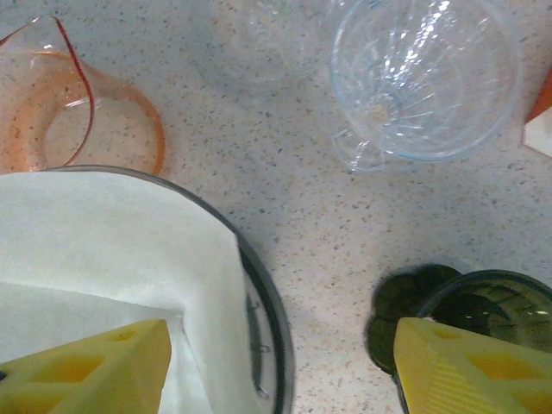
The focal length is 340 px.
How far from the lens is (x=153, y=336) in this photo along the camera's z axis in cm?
8.2

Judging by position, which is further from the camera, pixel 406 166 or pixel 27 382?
pixel 406 166

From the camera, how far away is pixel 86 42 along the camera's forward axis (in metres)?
0.260

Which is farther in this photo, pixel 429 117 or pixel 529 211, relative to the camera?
pixel 529 211

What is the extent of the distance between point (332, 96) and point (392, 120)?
49mm

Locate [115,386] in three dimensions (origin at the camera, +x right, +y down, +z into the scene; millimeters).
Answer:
(-31, 34, 65)

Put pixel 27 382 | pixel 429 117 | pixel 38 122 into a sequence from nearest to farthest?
pixel 27 382
pixel 429 117
pixel 38 122

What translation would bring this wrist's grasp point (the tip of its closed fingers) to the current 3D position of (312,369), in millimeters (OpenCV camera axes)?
(25, 85, 160)

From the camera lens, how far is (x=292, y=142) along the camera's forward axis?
26.1 centimetres

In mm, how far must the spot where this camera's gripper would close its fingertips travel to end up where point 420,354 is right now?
35

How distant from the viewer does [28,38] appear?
0.577 ft

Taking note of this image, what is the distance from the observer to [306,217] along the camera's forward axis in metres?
0.258

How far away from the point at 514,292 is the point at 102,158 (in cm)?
28.8

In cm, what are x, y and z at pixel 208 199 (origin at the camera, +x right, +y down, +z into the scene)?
(-5.2, -0.8, 25.7)

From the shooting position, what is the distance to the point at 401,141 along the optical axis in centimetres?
18.4

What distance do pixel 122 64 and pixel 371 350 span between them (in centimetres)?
28.9

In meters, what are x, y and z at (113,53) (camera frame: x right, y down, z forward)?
(-0.128, -0.123, 0.260)

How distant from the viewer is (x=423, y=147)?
0.610 feet

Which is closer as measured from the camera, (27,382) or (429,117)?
(27,382)

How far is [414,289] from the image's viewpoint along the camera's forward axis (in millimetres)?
247

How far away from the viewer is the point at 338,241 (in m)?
0.258

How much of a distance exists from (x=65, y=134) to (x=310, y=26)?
20.8 cm

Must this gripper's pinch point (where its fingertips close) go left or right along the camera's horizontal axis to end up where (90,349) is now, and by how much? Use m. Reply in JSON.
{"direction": "left", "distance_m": 0.042}

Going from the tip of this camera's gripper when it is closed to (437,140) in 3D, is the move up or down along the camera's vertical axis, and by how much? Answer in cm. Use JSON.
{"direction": "up", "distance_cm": 7.5}

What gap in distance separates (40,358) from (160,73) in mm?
239

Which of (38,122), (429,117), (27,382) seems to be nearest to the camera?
(27,382)

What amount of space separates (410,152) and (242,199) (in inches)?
4.96
